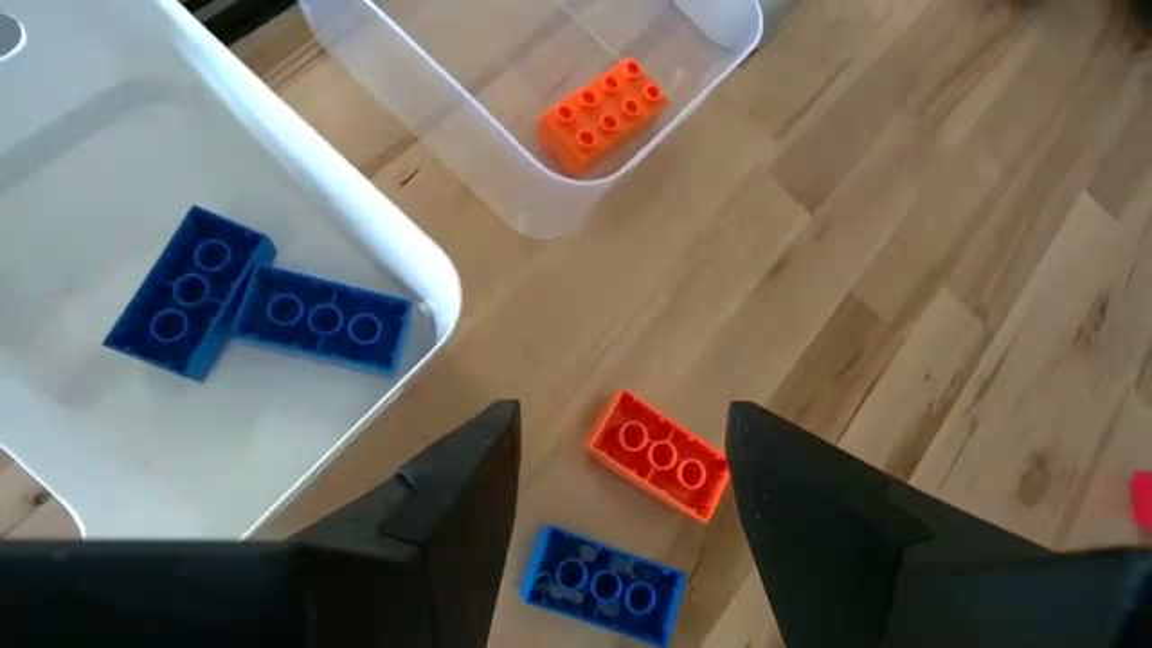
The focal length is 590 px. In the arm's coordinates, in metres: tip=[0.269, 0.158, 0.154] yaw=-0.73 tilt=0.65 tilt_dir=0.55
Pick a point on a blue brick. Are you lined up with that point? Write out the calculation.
Blue brick: at (330, 321)
Going straight down, the gripper lands at: (524, 468)
Error right in the image ≈ -0.087 m
Error up in the image ≈ 0.058 m
Image right, in the arm's axes = (cos(yaw), sin(yaw)) = (cos(-0.73), sin(-0.73)) = (0.745, -0.667)
Image up, in the arm's axes = (-sin(yaw), cos(yaw)) = (0.667, 0.745)
Move = error right × image right + error up × image up = -0.087 × (0.745, -0.667) + 0.058 × (0.667, 0.745) = (-0.026, 0.101) m
New position = tip + move = (0.269, 0.158) + (-0.026, 0.101) = (0.243, 0.259) m
Distance to move = √((-0.026)² + 0.101²) = 0.104 m
Lined up (within 0.02 m)? 0.104 ≥ 0.02, so no
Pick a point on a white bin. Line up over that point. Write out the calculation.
White bin: at (465, 63)
Going straight down, the gripper lands at: (524, 468)
Error right in the image ≈ -0.039 m
Error up in the image ≈ 0.208 m
Image right, in the arm's axes = (cos(yaw), sin(yaw)) = (cos(-0.73), sin(-0.73)) = (0.745, -0.667)
Image up, in the arm's axes = (-sin(yaw), cos(yaw)) = (0.667, 0.745)
Move = error right × image right + error up × image up = -0.039 × (0.745, -0.667) + 0.208 × (0.667, 0.745) = (0.110, 0.181) m
New position = tip + move = (0.269, 0.158) + (0.110, 0.181) = (0.379, 0.339) m
Distance to move = √(0.110² + 0.181²) = 0.212 m
Already lined up (within 0.02 m)? 0.212 ≥ 0.02, so no
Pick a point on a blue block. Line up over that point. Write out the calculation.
Blue block: at (173, 324)
Going straight down, the gripper lands at: (524, 468)
Error right in the image ≈ -0.143 m
Error up in the image ≈ 0.052 m
Image right, in the arm's axes = (cos(yaw), sin(yaw)) = (cos(-0.73), sin(-0.73)) = (0.745, -0.667)
Image up, in the arm's axes = (-sin(yaw), cos(yaw)) = (0.667, 0.745)
Move = error right × image right + error up × image up = -0.143 × (0.745, -0.667) + 0.052 × (0.667, 0.745) = (-0.072, 0.134) m
New position = tip + move = (0.269, 0.158) + (-0.072, 0.134) = (0.197, 0.292) m
Distance to move = √((-0.072)² + 0.134²) = 0.152 m
Already lined up (within 0.02 m)? 0.152 ≥ 0.02, so no
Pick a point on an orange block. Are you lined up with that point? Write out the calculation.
Orange block: at (614, 107)
Going straight down, the gripper lands at: (524, 468)
Error right in the image ≈ 0.038 m
Error up in the image ≈ 0.180 m
Image right, in the arm's axes = (cos(yaw), sin(yaw)) = (cos(-0.73), sin(-0.73)) = (0.745, -0.667)
Image up, in the arm's axes = (-sin(yaw), cos(yaw)) = (0.667, 0.745)
Move = error right × image right + error up × image up = 0.038 × (0.745, -0.667) + 0.180 × (0.667, 0.745) = (0.148, 0.109) m
New position = tip + move = (0.269, 0.158) + (0.148, 0.109) = (0.417, 0.267) m
Distance to move = √(0.148² + 0.109²) = 0.184 m
Lined up (within 0.02 m)? 0.184 ≥ 0.02, so no
